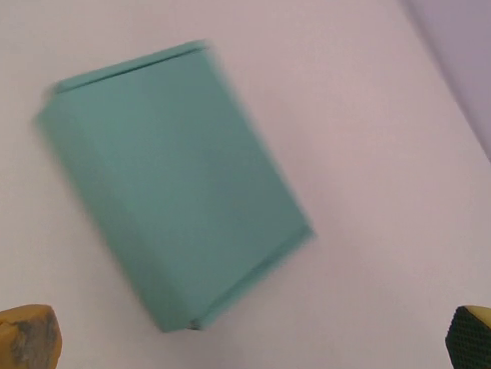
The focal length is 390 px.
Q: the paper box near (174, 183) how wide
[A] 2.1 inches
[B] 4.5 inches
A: B
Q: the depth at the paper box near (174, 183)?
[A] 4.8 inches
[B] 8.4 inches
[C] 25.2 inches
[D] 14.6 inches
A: B
